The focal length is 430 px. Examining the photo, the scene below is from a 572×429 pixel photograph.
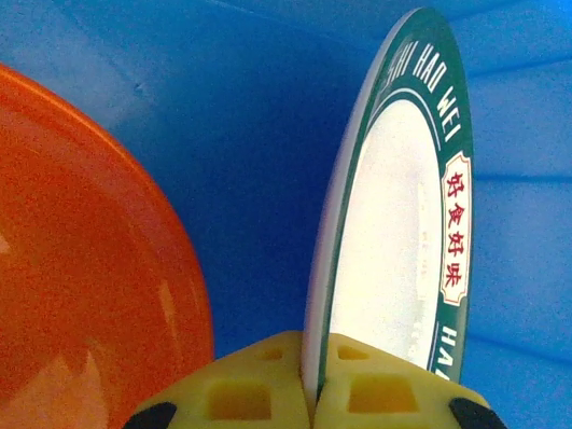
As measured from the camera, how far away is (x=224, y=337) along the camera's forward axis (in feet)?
0.493

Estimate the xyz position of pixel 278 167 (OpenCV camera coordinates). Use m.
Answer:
(-0.003, -0.018, 0.160)

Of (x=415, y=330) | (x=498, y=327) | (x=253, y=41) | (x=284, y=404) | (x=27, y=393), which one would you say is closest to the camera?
(x=284, y=404)

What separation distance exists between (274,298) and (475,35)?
0.135 metres

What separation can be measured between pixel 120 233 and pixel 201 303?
0.029m

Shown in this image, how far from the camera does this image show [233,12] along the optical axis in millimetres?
138

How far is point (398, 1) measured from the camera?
0.137 metres

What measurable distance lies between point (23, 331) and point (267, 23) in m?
0.119

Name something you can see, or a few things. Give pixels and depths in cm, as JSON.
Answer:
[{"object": "orange plate", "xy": [57, 263], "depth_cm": 10.3}]

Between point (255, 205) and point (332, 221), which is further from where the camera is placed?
point (255, 205)

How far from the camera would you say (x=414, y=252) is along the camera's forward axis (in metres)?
0.186

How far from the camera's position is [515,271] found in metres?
0.229

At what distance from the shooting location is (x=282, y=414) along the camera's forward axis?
0.062 m

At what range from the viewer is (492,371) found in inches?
9.47

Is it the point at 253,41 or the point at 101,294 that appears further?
the point at 253,41

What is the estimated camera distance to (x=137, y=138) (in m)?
0.122

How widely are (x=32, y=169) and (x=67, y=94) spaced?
26 mm

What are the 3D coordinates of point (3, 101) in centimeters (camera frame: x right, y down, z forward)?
(-5.7, -2.3, 8.7)
